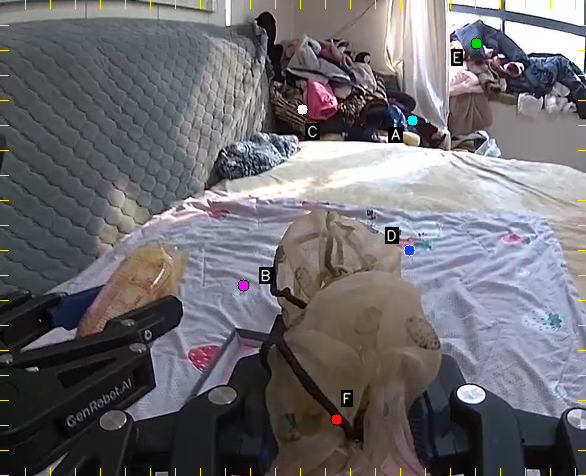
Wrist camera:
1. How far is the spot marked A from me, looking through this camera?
2.05 meters
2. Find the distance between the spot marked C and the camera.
1.74 meters
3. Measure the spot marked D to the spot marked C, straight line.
1.21 meters
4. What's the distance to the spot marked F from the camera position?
0.09 meters
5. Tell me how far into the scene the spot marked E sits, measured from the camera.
2.27 meters
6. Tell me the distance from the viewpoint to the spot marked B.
0.66 meters
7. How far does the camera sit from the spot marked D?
0.74 meters
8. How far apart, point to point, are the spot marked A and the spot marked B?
1.78 meters
